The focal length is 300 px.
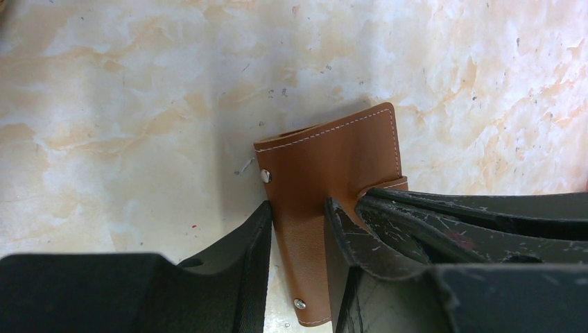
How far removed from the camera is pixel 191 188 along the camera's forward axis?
0.135 metres

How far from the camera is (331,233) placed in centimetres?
10.9

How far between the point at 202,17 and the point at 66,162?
3.09 inches

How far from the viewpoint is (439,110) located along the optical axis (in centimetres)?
19.6

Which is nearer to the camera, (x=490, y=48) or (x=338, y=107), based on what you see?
(x=338, y=107)

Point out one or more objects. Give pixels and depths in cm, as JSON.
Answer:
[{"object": "card holder", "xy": [333, 159], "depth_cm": 14.7}]

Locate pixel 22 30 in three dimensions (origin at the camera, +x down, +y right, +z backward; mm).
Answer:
(-46, -94, -101)

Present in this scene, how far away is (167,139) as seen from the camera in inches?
5.01

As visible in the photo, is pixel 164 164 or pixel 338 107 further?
pixel 338 107

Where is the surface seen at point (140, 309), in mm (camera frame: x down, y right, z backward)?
(15, -17, -32)

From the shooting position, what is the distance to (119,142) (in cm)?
11.9

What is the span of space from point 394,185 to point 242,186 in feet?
0.272

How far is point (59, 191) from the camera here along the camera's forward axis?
113 mm

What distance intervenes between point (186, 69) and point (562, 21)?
296 mm

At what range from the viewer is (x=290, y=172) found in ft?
0.457

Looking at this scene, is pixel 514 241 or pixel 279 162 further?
pixel 279 162

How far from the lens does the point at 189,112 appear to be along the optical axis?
12.9 cm

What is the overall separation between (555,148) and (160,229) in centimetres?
32.9
